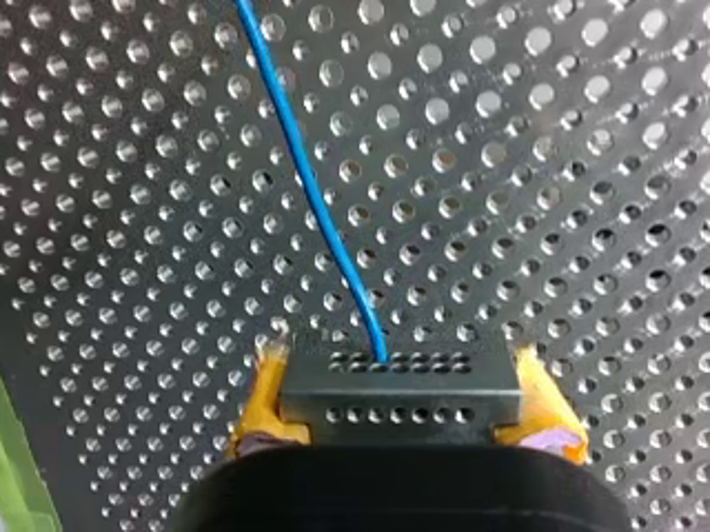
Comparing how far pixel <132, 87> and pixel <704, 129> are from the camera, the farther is pixel <132, 87>.
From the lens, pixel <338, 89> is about 11 inches away.
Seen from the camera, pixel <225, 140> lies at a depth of 11 inches.
